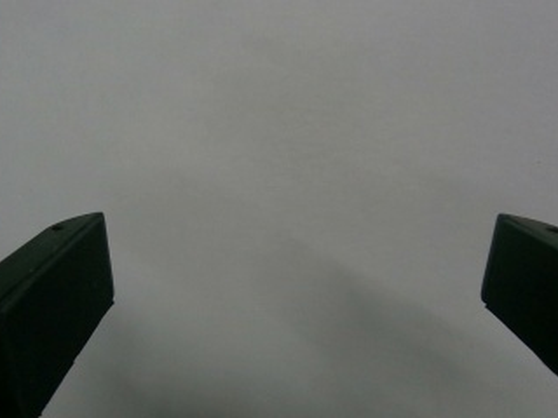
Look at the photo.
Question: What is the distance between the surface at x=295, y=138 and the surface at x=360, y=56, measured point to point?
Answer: 51 millimeters

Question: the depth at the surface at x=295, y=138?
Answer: 163 millimeters

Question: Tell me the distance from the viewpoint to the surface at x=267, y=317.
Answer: 141 millimeters

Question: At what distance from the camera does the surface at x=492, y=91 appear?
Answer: 169 millimeters

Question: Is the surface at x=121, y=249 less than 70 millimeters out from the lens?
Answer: no

